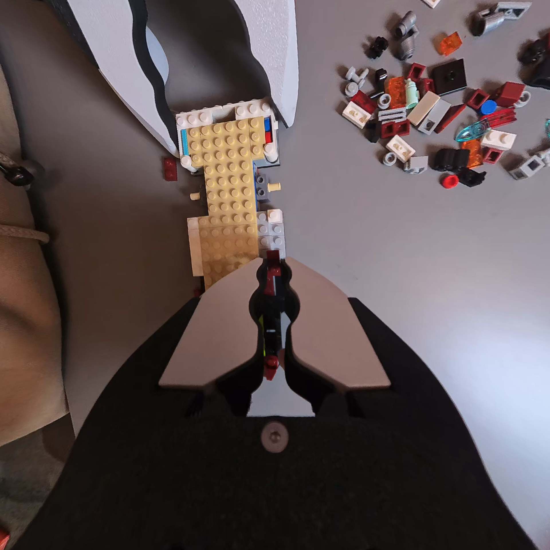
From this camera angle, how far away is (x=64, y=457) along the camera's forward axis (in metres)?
0.325

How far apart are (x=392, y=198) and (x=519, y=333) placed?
12.0 cm

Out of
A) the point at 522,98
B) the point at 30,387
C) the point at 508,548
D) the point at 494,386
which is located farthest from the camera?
the point at 30,387

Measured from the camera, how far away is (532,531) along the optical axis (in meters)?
0.163

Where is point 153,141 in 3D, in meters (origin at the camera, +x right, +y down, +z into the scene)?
(-0.092, -0.101, 0.175)

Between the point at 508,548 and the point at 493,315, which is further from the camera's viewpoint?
the point at 493,315

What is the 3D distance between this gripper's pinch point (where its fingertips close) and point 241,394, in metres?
0.086

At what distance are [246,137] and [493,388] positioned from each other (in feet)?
0.765

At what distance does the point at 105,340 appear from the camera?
0.203m

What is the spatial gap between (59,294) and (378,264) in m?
0.267

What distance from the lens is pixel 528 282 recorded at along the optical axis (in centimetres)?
14.6

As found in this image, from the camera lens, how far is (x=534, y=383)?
0.152 meters

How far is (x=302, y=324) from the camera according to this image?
8.3 cm

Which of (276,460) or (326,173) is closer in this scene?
(276,460)

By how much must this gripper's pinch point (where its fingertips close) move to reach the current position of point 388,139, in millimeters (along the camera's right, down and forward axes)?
(74, -80, 6)

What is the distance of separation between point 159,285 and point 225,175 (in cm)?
10.4

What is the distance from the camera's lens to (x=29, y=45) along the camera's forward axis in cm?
18.1

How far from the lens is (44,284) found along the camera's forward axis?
0.180 meters

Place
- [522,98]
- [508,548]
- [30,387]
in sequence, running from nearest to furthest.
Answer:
[508,548] → [522,98] → [30,387]

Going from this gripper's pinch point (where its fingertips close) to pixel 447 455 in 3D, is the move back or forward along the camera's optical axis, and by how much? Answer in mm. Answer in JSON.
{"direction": "back", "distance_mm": 94}

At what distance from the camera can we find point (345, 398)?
6.2 cm

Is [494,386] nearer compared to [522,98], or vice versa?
[522,98]

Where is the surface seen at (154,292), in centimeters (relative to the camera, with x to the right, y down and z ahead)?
(-9.9, 1.4, 19.0)

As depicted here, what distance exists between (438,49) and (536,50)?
0.049 meters

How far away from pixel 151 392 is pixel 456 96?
0.216m

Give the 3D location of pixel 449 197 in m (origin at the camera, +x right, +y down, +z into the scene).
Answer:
(0.112, -0.050, 0.148)

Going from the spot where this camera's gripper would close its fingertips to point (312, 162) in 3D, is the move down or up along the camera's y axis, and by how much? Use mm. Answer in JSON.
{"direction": "up", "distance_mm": 69}
